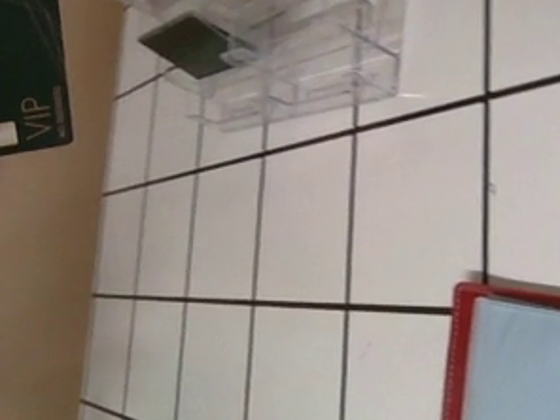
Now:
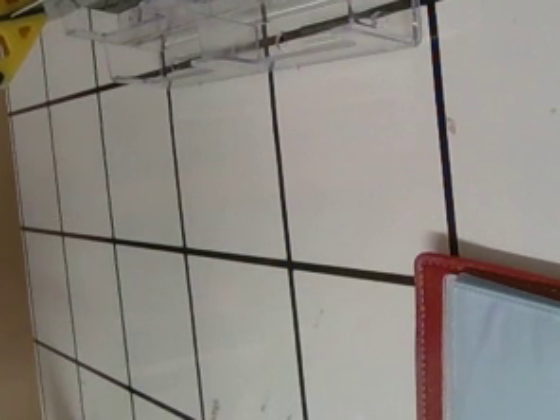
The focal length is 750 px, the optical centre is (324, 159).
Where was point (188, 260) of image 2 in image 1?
[254, 310]
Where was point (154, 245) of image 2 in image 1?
[224, 300]
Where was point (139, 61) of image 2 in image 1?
[240, 147]
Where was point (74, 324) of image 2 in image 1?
[128, 380]
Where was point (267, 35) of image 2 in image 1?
[356, 125]
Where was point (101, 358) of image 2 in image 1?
[149, 410]
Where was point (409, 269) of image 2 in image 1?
[448, 300]
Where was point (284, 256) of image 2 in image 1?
[343, 300]
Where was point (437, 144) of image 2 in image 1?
[481, 203]
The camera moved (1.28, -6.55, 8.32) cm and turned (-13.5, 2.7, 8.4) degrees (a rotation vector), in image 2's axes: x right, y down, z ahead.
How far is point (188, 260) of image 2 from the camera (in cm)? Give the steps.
Same point in image 1: (254, 310)
Lens distortion: small
With the camera's turn undone = (254, 310) rotated by (13.5, -2.7, -8.4) degrees = (230, 143)
Shift in y = 143 − 260 = -117 px
Pixels from centre = 143 − 159 = -16 px
Depth = (focal length × move down − pixels from centre × move ahead) / shift = (750 × (-6.55) − (-16) × 8.32) / (-117) = (-4912.5 − (-133.12)) / (-117) = -4779.38 / (-117) = 40.8 cm
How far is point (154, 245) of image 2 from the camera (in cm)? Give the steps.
Same point in image 1: (224, 300)
Lens distortion: small
With the camera's turn undone = (224, 300) rotated by (13.5, -2.7, -8.4) degrees = (199, 138)
Shift in y = 138 − 245 = -107 px
Pixels from centre = 138 − 159 = -21 px
Depth = (focal length × move down − pixels from centre × move ahead) / shift = (750 × (-6.55) − (-21) × 8.32) / (-107) = (-4912.5 − (-174.72)) / (-107) = -4737.78 / (-107) = 44.3 cm
